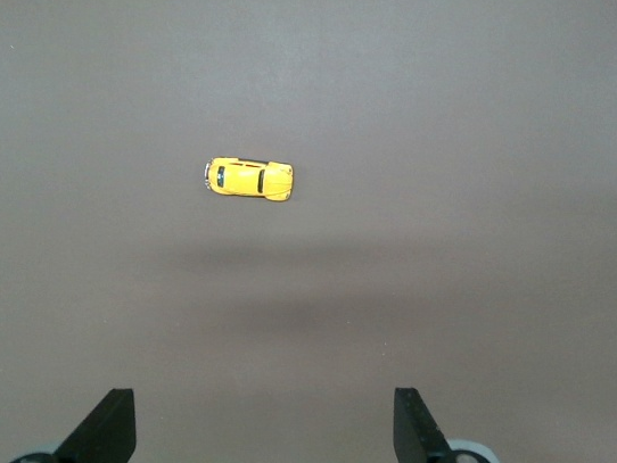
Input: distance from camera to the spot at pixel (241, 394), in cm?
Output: 63.2 centimeters
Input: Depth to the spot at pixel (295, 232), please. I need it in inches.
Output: 23.0 inches
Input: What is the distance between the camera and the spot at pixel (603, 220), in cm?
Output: 58.7 centimeters
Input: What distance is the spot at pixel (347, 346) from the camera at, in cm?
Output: 61.9 centimeters
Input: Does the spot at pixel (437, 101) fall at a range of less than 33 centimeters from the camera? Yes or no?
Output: no
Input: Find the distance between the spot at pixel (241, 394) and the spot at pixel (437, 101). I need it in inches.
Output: 18.8 inches
